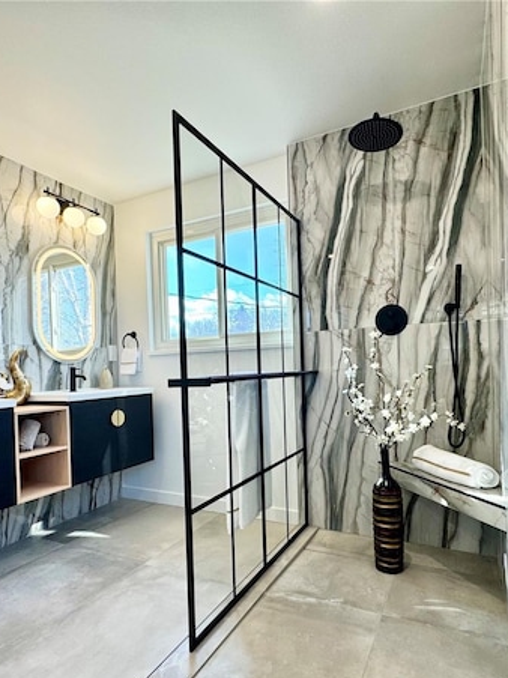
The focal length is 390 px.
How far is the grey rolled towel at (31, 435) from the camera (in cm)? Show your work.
Endpoints: (29, 418), (29, 450)
Actual span ≈ 20.3 cm
Span in the image = 450 - 418 = 32 px
Distance from the camera = focal length × actual span / span in the image = 390 × 20.3 / 32 = 247.4 cm
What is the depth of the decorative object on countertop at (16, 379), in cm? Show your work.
Endpoints: (21, 347), (18, 404)
Actual span ≈ 37.4 cm
Span in the image = √((21 - 18)² + (404 - 347)²) = 57 px
Distance from the camera = focal length × actual span / span in the image = 390 × 37.4 / 57 = 255.9 cm
